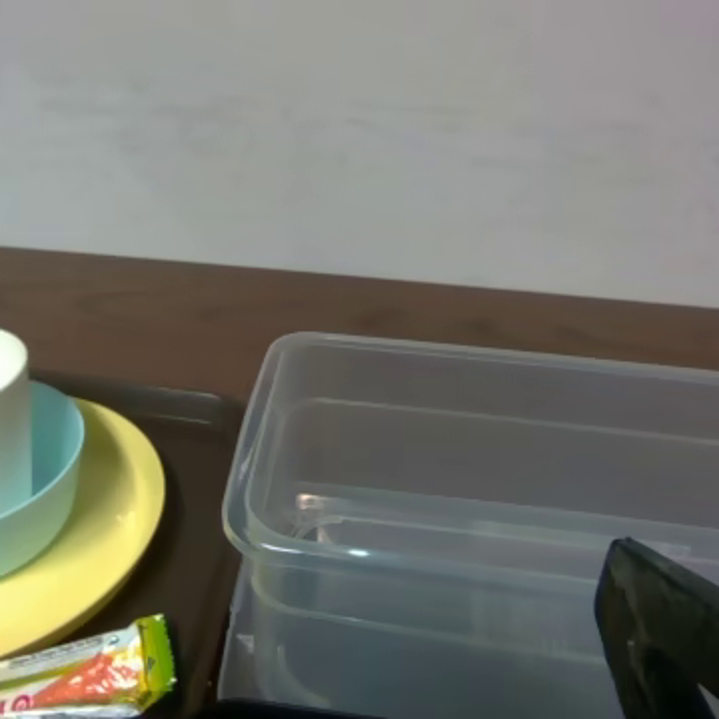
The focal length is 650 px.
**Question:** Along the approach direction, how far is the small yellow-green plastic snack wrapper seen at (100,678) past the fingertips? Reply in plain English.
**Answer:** The approach-axis offset between the TCP and the small yellow-green plastic snack wrapper seen at (100,678) is 9.6 cm.

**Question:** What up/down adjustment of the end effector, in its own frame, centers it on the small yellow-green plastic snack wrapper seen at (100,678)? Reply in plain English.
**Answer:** The TCP, moving up or down in the end effector's frame to center on the small yellow-green plastic snack wrapper seen at (100,678), needs to go 13.7 cm down.

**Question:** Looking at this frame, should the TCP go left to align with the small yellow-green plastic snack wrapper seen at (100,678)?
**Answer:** yes

